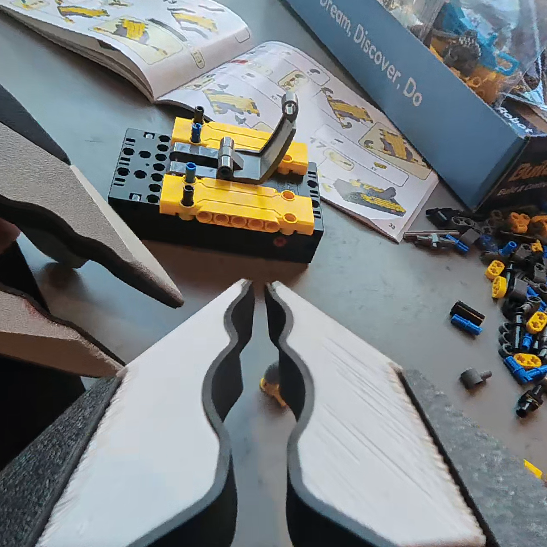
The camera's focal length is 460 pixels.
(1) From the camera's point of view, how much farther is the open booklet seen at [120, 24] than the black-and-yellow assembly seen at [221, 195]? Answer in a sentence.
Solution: Seen from the camera, the open booklet seen at [120, 24] lies further off than the black-and-yellow assembly seen at [221, 195] by about 11.3 centimetres.
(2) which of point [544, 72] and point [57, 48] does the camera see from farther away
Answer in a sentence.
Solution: Out of point [544, 72] and point [57, 48], the one further from the camera is point [544, 72].
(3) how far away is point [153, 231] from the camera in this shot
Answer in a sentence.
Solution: Point [153, 231] appears at a camera distance of 23.2 centimetres.
